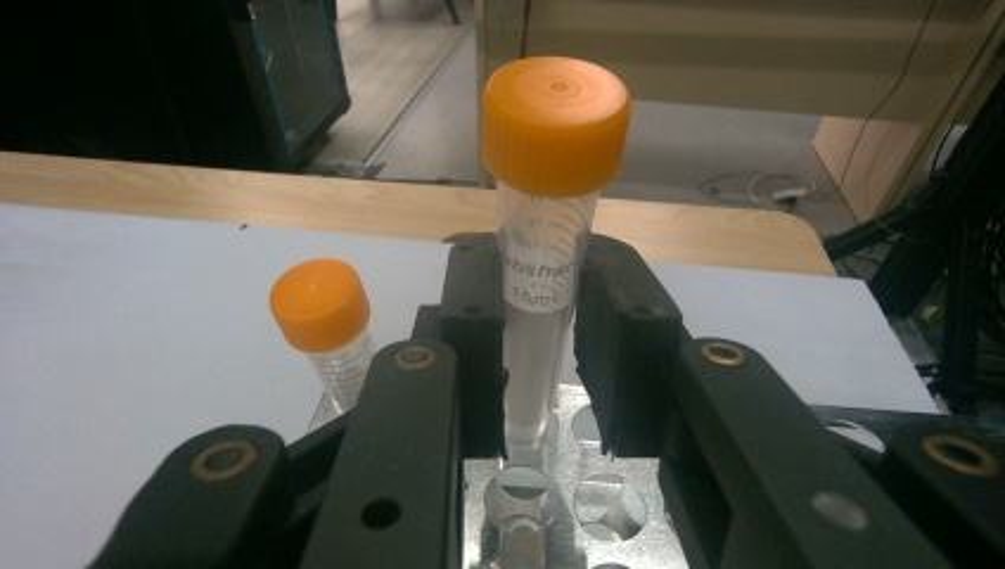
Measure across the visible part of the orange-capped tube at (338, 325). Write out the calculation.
Real size: about 1.8 cm
Opposite edges: (302, 350), (369, 305)
Size in pixels = sqrt((369 - 302)^2 + (350 - 305)^2) = 81 px
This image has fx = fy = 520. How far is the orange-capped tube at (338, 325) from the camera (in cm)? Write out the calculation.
Distance from the camera = focal length * real size / size in pixels = 520 * 1.8 / 81 = 11.6 cm
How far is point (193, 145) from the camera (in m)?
1.31
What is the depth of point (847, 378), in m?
0.25
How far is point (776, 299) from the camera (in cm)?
29.3
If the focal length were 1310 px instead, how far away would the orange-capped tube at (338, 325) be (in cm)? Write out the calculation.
Distance from the camera = focal length * real size / size in pixels = 1310 * 1.8 / 81 = 29.1 cm
